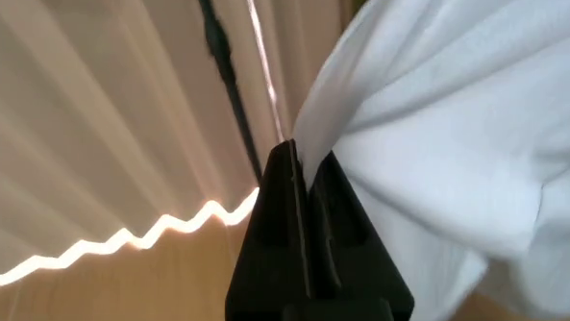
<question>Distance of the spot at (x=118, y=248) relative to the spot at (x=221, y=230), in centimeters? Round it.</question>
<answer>42 cm.</answer>
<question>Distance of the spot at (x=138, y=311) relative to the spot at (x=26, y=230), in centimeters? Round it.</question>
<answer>46 cm.</answer>
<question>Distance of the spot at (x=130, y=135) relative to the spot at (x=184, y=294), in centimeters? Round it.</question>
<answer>59 cm.</answer>
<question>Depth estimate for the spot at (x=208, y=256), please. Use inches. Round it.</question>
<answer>45 in.</answer>
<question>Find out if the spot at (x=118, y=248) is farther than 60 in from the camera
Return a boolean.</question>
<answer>False</answer>
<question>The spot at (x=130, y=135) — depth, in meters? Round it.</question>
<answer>0.85 m.</answer>
